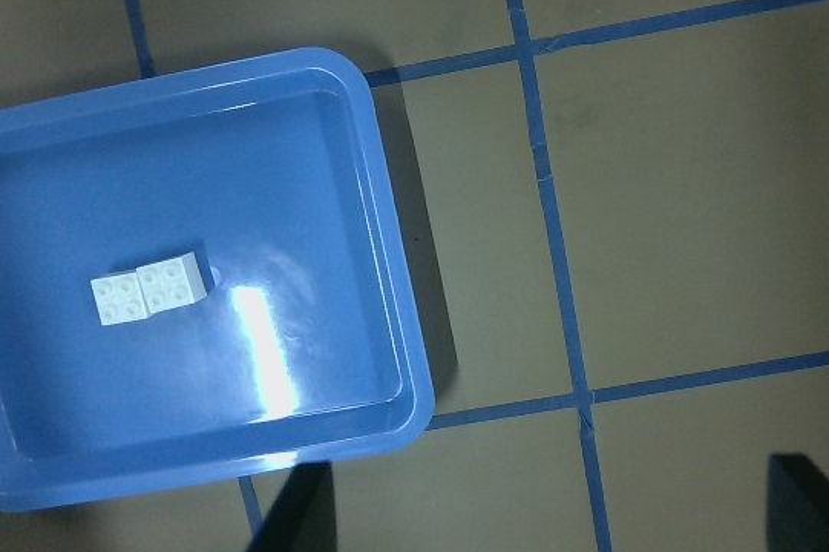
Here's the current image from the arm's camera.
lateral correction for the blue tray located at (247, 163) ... left
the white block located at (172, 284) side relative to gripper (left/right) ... left
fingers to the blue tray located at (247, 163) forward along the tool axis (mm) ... 321
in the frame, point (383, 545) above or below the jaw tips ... below
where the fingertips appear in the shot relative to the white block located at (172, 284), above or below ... below
